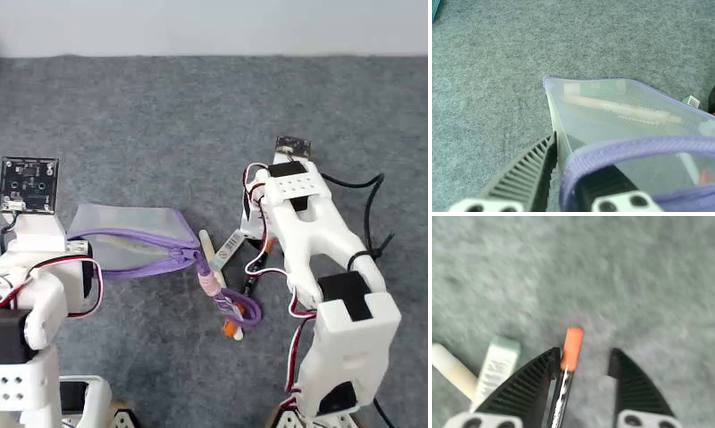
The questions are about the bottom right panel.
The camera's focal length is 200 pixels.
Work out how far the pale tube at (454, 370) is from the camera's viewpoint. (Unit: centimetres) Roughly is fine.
12 centimetres.
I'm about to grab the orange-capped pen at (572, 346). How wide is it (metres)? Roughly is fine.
0.01 metres.
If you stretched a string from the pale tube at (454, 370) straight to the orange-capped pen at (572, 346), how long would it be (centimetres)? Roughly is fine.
8 centimetres.
